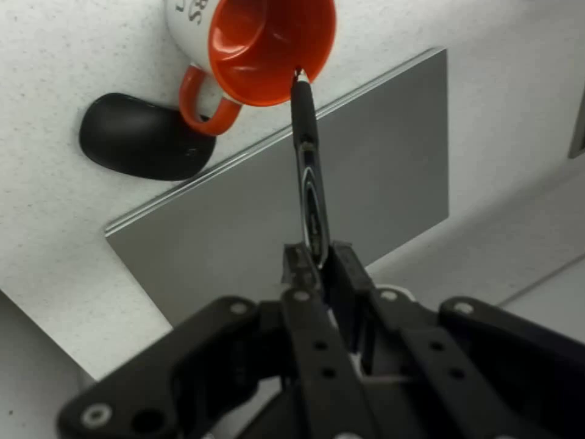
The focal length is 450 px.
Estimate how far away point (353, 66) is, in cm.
41.1
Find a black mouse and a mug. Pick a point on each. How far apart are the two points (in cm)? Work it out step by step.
Black mouse: at (139, 141), depth ≈ 34.7 cm
Mug: at (247, 40), depth ≈ 32.7 cm
Offset in the image plane ≈ 10.9 cm
Depth offset = 34.7 - 32.7 = 2.0 cm
Distance = √(offset in the image plane² + depth offset²) = √(10.9² + 2.0²) = 11.1 cm
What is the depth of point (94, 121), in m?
0.331
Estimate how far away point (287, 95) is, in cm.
28.0
